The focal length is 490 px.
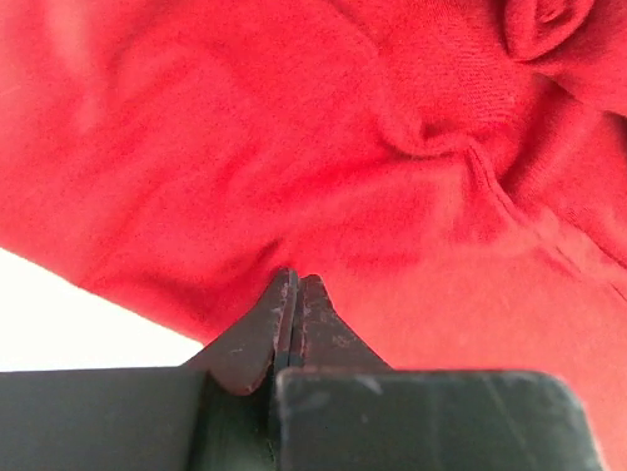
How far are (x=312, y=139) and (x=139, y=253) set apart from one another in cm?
6.0

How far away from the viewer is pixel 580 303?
0.18 metres

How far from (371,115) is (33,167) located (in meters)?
0.09

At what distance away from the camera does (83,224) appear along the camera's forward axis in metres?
0.14

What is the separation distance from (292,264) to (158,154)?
5.1cm

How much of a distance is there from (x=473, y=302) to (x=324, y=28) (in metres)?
0.10

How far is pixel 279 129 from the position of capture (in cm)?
13.8

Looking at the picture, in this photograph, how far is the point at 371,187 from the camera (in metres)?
0.15

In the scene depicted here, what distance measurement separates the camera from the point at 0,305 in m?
0.16

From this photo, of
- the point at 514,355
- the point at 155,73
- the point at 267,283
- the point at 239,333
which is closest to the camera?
the point at 239,333

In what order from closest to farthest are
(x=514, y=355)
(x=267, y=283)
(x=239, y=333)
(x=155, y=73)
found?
(x=239, y=333) → (x=155, y=73) → (x=267, y=283) → (x=514, y=355)

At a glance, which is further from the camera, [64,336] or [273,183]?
[64,336]

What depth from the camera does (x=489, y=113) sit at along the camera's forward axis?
147 millimetres

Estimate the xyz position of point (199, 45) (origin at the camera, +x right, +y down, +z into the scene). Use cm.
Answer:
(-3.0, -5.0, 12.8)

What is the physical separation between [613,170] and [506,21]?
6.3cm

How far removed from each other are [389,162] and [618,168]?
0.08 m

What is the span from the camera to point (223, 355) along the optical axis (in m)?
0.08

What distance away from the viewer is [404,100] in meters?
0.14

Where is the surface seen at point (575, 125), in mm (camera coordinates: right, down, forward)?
(81, -34, 149)

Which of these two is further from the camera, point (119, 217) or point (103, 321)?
point (103, 321)

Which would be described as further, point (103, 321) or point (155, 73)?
point (103, 321)

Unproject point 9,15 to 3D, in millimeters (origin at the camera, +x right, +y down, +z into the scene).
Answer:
(-73, -53, 116)

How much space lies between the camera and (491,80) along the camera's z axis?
0.14 meters
